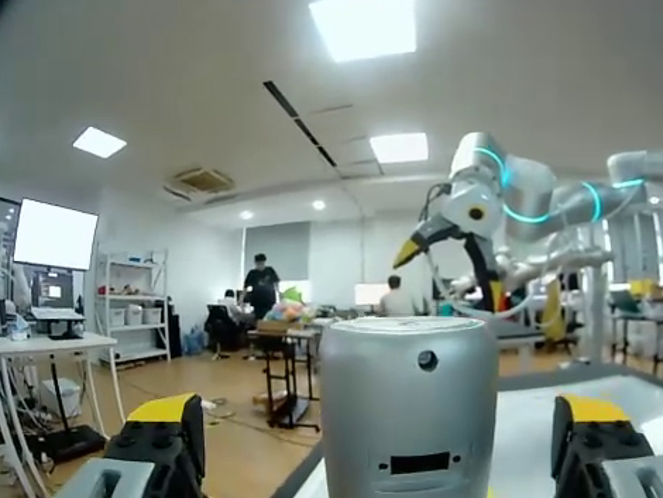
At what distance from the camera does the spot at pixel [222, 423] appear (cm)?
193.5
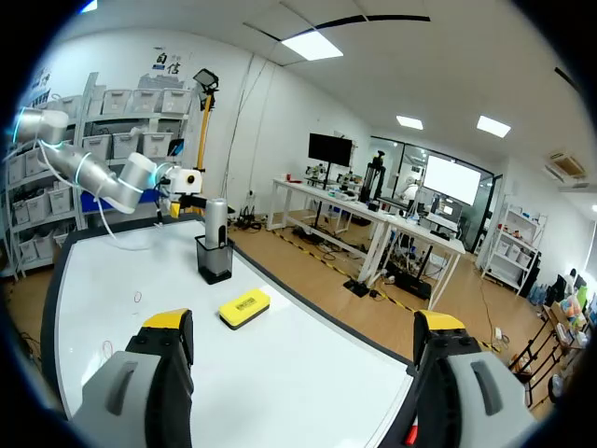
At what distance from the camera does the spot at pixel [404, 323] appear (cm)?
143.3
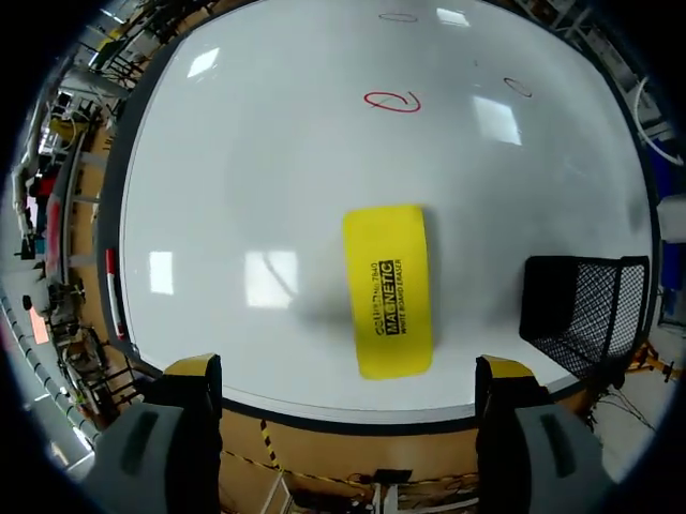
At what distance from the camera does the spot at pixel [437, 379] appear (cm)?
15.7
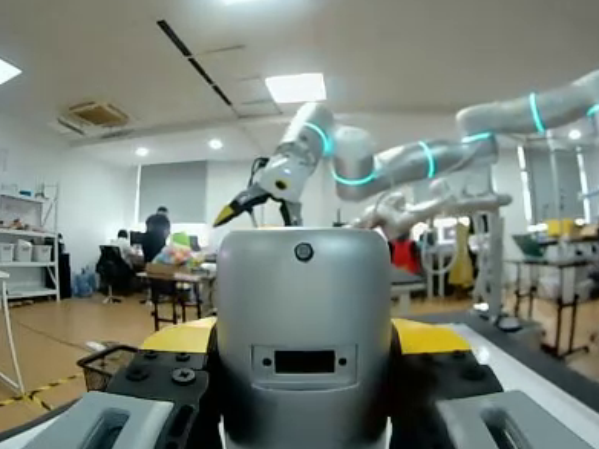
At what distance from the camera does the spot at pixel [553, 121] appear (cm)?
57.2
